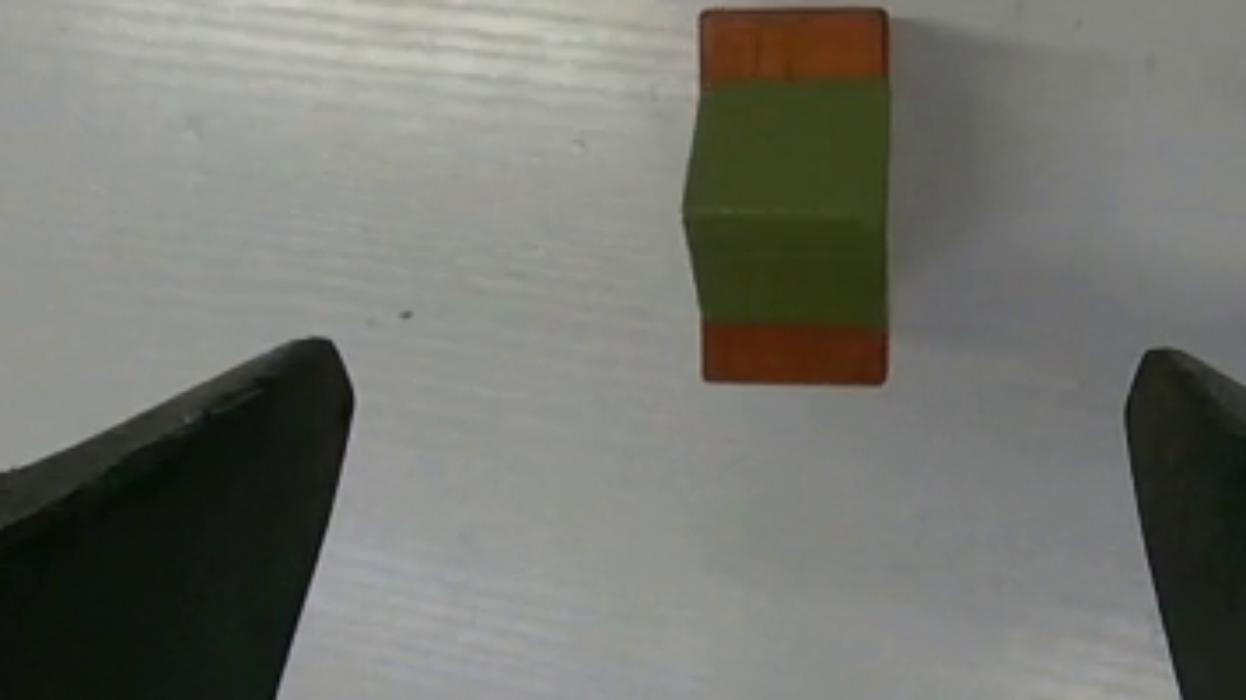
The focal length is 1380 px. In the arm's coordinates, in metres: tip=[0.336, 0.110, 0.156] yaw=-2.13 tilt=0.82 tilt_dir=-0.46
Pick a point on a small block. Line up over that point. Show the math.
Small block: pixel (827, 355)
Where the gripper would land: (793, 305)
Offset right in the image ~ 0.005 m
Offset up in the image ~ -0.008 m
Image right, in the arm's axes = (cos(yaw), sin(yaw)) = (cos(-2.13), sin(-2.13)) = (-0.531, -0.848)
Image up, in the arm's axes = (-sin(yaw), cos(yaw)) = (0.848, -0.531)
Move = offset right * image right + offset up * image up = 0.005 * (-0.531, -0.848) + (-0.008) * (0.848, -0.531) = (-0.009, 0.000) m
New position = tip + move = (0.336, 0.110) + (-0.009, 0.000) = (0.327, 0.110) m
Length of the move = sqrt((-0.009)**2 + 0.000**2) = 0.009 m
Lined up to begin with (within 0.02 m)? 0.009 < 0.02, so yes
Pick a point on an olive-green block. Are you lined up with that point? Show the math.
Olive-green block: pixel (789, 194)
Where the gripper would land: (793, 305)
Offset right in the image ~ 0.001 m
Offset up in the image ~ 0.018 m
Image right, in the arm's axes = (cos(yaw), sin(yaw)) = (cos(-2.13), sin(-2.13)) = (-0.531, -0.848)
Image up, in the arm's axes = (-sin(yaw), cos(yaw)) = (0.848, -0.531)
Move = offset right * image right + offset up * image up = 0.001 * (-0.531, -0.848) + 0.018 * (0.848, -0.531) = (0.015, -0.010) m
New position = tip + move = (0.336, 0.110) + (0.015, -0.010) = (0.351, 0.100) m
Length of the move = sqrt(0.015**2 + (-0.010)**2) = 0.018 m
Lined up (within 0.02 m)? 0.018 < 0.02, so yes
